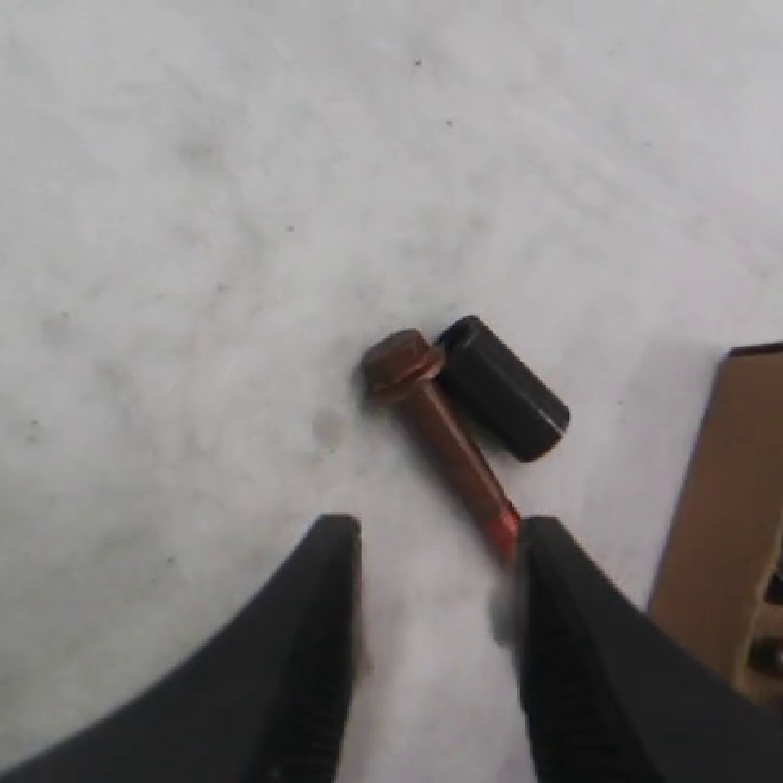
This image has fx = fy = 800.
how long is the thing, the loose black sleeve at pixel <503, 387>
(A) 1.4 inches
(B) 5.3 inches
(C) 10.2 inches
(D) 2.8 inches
(A) 1.4 inches
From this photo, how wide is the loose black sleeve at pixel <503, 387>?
0.7 inches.
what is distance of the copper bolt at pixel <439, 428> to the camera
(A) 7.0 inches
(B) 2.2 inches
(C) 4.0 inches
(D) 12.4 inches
(A) 7.0 inches
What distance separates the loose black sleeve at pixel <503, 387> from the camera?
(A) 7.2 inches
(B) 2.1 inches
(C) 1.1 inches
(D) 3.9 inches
(A) 7.2 inches
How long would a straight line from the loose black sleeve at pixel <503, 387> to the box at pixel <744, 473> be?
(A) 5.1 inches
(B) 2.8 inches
(B) 2.8 inches
